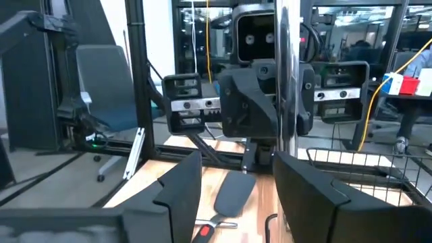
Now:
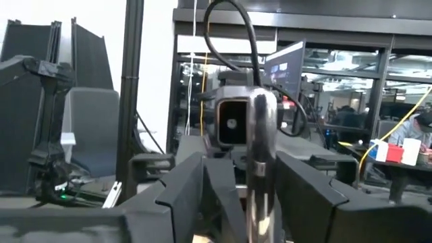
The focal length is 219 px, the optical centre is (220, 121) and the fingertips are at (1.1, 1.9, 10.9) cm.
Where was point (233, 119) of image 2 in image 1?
[251, 35]
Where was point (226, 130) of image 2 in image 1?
[244, 48]
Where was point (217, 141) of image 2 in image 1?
[237, 58]
